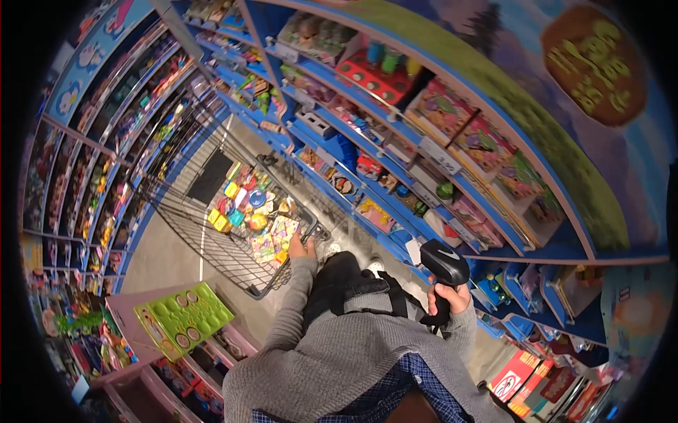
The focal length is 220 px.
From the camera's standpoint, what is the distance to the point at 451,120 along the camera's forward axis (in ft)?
1.19

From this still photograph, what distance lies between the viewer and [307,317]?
17.49 inches

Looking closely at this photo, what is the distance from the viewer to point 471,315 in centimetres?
30.2

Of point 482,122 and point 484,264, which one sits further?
point 484,264

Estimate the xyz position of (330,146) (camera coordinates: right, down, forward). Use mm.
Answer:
(-86, -269, 850)

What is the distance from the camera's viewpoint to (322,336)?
24.8 centimetres

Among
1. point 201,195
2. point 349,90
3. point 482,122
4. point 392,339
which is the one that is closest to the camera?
point 392,339

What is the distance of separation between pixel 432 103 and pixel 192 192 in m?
1.02

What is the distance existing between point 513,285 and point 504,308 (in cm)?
22.9

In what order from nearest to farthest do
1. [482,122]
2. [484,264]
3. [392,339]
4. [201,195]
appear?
[392,339], [482,122], [484,264], [201,195]

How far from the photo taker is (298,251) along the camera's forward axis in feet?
1.83

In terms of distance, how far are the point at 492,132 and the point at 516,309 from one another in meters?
0.73

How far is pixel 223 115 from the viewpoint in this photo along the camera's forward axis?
155.3 cm

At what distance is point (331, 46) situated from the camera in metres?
0.42

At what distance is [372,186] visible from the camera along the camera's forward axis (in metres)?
0.82

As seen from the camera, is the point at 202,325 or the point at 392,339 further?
the point at 202,325

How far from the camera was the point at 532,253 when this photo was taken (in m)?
0.36

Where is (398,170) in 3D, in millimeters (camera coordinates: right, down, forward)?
(134, -123, 603)

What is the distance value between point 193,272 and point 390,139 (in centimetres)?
172.4

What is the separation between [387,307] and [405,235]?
0.64m

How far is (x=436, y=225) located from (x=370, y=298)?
497 mm

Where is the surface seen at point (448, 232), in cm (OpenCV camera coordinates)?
(37.9, 7.5, 79.3)

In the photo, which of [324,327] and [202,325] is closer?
[324,327]
